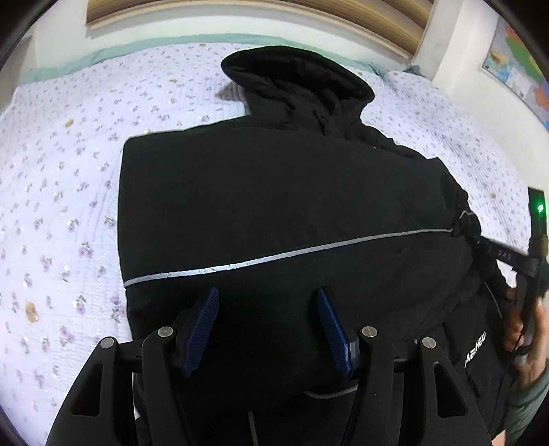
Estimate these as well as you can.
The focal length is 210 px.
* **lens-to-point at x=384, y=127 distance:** 0.39 m
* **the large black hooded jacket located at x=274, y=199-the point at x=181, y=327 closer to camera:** the point at x=181, y=327
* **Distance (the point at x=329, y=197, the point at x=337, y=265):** 0.05 m
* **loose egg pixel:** no loose egg visible
